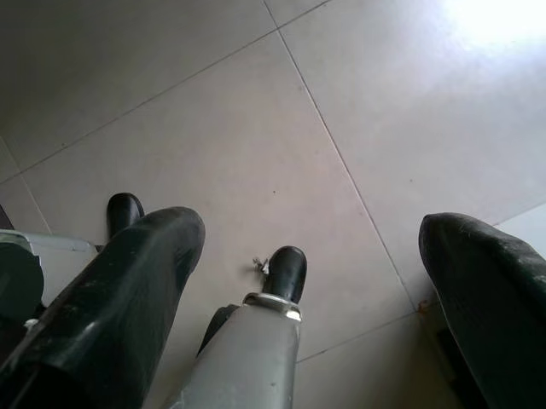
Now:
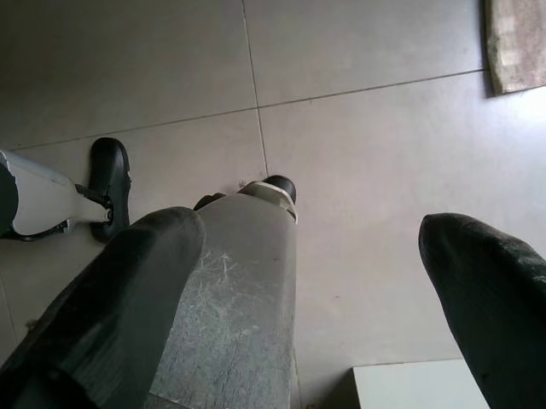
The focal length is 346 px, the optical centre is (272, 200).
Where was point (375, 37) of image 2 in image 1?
out of view
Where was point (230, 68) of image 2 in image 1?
[243, 1]
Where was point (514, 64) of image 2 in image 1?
out of view
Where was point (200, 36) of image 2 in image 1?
out of view
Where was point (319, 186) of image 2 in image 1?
[357, 79]
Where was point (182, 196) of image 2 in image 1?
[233, 134]
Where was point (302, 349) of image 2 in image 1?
[394, 246]
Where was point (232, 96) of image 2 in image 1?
[252, 26]
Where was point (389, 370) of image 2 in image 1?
hidden
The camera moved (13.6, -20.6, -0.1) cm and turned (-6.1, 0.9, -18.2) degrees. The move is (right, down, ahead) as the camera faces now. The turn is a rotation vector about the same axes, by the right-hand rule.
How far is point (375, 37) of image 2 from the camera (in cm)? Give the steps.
Same point in image 1: out of view, so can't triangulate
Depth by eye ≈ 56.4 cm
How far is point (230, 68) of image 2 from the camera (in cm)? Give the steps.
Same point in image 1: (243, 1)
Lens distortion: small
With the camera's turn undone = (243, 1) rotated by (6.1, -0.9, 18.2) degrees = (310, -51)
Parallax in y = -51 - 68 = -119 px
Pixels from centre = -51 - 200 = -251 px
Depth = (focal length * move down - pixels from centre * move ahead) / parallax = (346 * (-20.6) - (-251) * (-0.1)) / (-119) = (-7127.6 - 25.1) / (-119) = -7152.7 / (-119) = 60.1 cm
